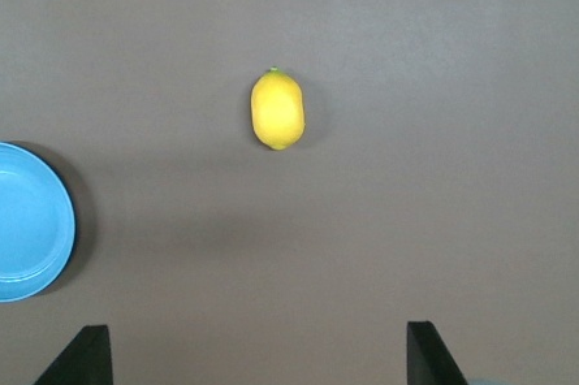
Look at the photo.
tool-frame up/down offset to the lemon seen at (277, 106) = up 2.3 in
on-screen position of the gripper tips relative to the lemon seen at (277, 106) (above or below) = below
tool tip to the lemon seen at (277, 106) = 15.5 in
